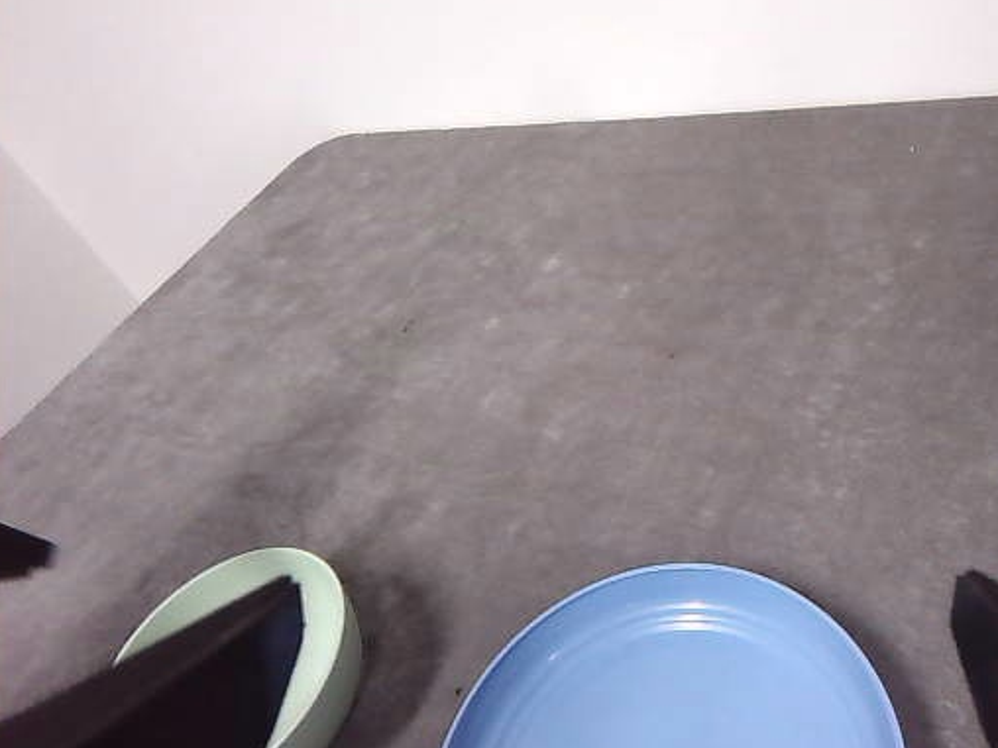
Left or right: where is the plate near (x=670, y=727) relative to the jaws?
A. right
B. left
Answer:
A
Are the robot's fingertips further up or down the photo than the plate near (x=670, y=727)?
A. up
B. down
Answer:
A
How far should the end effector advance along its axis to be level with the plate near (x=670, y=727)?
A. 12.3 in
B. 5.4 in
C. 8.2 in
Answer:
C
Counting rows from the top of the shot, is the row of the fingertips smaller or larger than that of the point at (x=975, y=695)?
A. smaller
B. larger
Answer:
A
